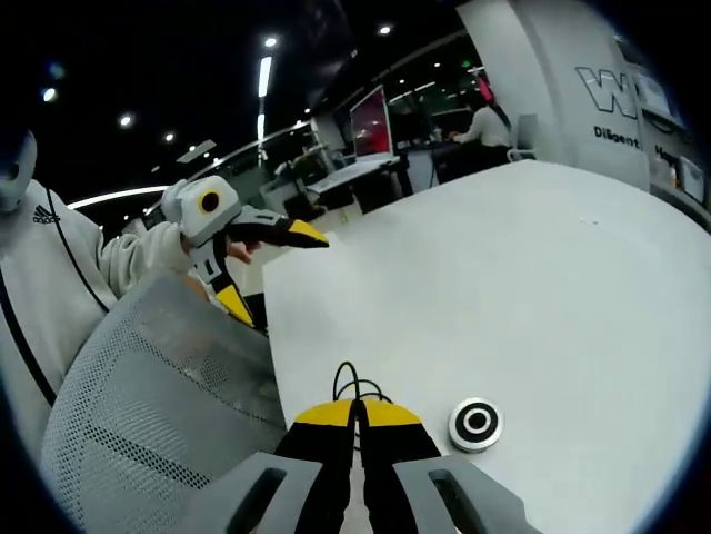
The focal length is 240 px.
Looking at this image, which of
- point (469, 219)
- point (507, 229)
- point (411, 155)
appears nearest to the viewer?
point (507, 229)

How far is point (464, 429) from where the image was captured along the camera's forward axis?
125 mm

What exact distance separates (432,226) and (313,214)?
319.9 cm

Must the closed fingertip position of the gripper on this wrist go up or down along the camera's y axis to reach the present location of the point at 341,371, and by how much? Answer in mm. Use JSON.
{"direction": "down", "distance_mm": 30}

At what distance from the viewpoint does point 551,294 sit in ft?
0.676

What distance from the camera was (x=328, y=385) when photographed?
216 mm

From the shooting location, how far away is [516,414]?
13.0cm

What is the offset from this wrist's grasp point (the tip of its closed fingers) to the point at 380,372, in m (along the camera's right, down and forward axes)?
(0.016, 0.026, 0.087)

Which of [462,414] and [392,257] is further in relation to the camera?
[392,257]

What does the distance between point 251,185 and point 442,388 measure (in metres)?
4.818

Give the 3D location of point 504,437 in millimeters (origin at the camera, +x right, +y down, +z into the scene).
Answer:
(107, 116, 119)

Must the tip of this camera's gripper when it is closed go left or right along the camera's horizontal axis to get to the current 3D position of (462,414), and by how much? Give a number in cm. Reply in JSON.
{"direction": "right", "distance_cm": 6.9}

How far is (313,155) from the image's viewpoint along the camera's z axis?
3258 millimetres

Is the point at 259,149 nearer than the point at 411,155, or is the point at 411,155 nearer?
the point at 411,155

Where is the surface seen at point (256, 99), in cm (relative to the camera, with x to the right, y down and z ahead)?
(-167.1, -292.2, 268.3)

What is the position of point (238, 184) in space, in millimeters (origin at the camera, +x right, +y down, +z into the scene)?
(-2404, -1910, 3937)

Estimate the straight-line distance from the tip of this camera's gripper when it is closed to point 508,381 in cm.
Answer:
12.8

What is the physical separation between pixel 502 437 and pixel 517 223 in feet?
1.219

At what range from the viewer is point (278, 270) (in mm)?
487

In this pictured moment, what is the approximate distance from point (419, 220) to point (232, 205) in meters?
0.367

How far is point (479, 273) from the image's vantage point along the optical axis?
11.11 inches

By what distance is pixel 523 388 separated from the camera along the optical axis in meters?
0.144

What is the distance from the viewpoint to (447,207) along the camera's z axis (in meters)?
0.497

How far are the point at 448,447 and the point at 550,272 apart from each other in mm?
249

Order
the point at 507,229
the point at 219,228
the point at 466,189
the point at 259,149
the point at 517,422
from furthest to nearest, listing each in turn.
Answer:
the point at 259,149, the point at 466,189, the point at 507,229, the point at 219,228, the point at 517,422

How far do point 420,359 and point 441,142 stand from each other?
2.279 metres

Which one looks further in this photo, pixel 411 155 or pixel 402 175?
pixel 411 155
